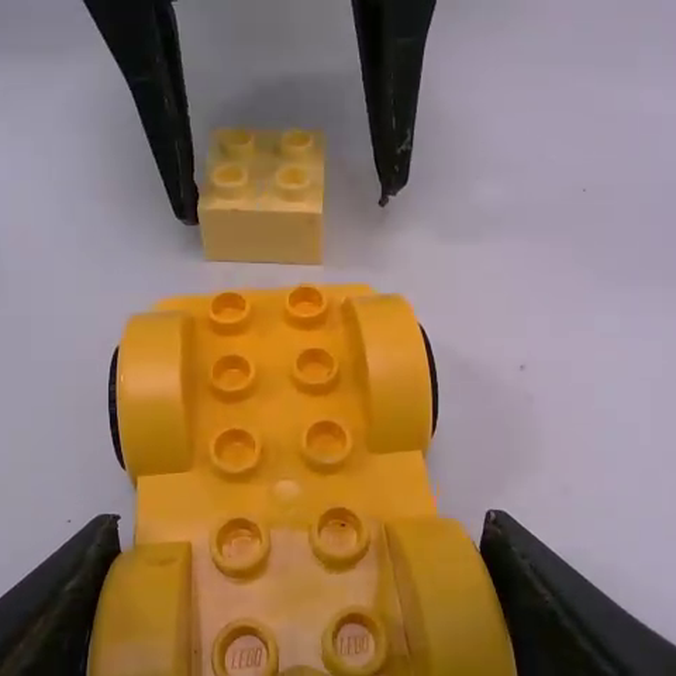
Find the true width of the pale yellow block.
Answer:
3.2 cm
